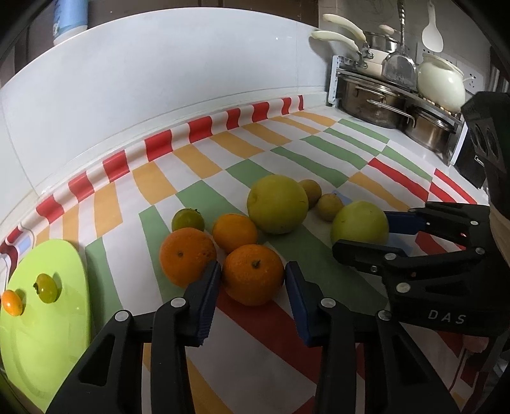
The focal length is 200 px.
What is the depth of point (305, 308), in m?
0.076
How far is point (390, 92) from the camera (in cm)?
32.4
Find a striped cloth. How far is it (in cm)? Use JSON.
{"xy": [287, 325], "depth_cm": 11.4}
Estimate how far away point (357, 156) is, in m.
0.270
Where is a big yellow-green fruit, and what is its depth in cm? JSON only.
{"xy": [277, 204], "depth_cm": 14.1}
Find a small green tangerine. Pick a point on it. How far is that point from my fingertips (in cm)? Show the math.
Where the fingertips would meet: pixel (252, 267), depth ≈ 13.1 cm
Small green tangerine: pixel (187, 220), depth ≈ 15.0 cm
Ahead = object depth - fingertip depth = 15.0 - 13.1 = 1.9 cm
Right of the fingertips ≈ -5.2 cm
Down from the fingertips ≈ -3.2 cm
Straight-line distance = sqrt(ahead^2 + right^2 + down^2) = sqrt(1.9^2 + (-5.2)^2 + (-3.2)^2) = 6.4 cm
